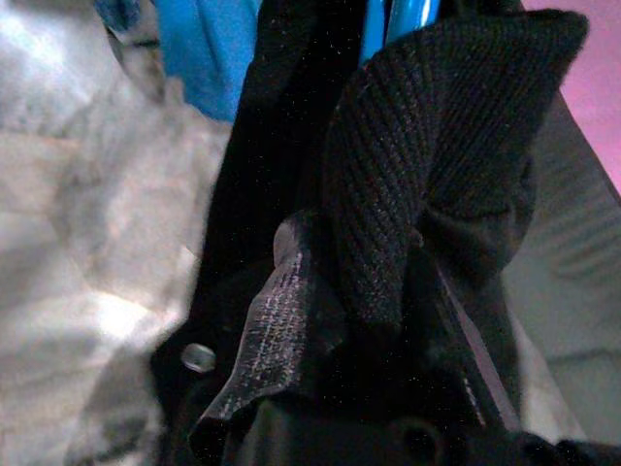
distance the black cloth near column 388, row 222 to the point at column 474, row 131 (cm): 3.1
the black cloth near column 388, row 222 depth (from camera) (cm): 6.1
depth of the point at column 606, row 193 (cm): 44.6
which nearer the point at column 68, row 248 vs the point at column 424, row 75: point at column 424, row 75
